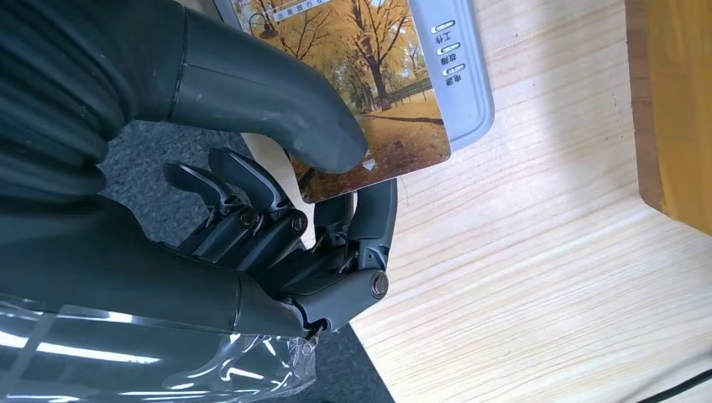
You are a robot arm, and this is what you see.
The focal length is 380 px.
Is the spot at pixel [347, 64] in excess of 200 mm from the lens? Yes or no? No.
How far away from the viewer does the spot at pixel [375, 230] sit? 148 mm from the camera.
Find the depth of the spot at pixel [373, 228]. 149 mm or so.
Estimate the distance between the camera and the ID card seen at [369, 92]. It's about 144 mm away.
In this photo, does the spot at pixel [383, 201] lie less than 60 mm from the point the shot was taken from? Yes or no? No.
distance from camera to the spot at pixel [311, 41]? 137 mm.
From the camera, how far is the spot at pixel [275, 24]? Its depth is about 134 mm.
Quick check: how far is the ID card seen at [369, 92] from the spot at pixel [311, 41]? About 28 mm, straight-line.
